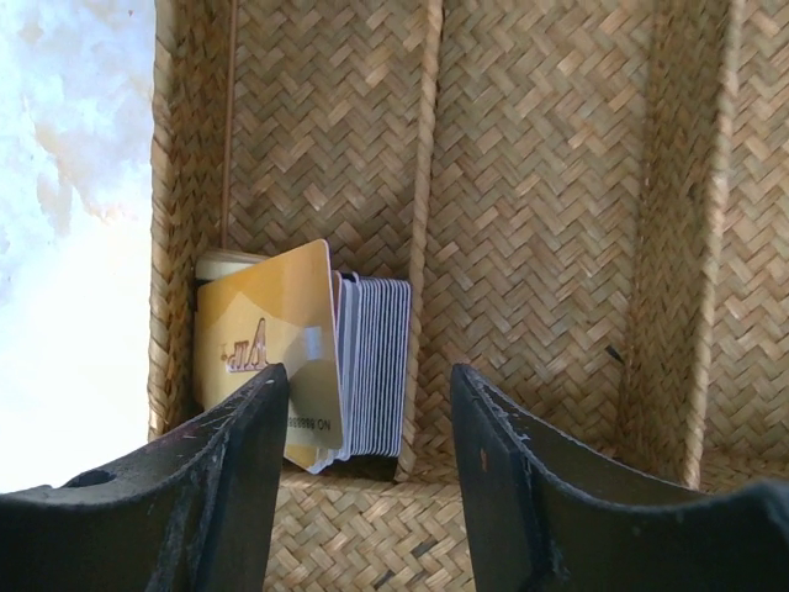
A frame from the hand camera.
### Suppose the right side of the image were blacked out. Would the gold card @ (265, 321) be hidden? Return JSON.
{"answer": "no"}

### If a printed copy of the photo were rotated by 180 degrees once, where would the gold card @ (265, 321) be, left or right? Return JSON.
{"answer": "right"}

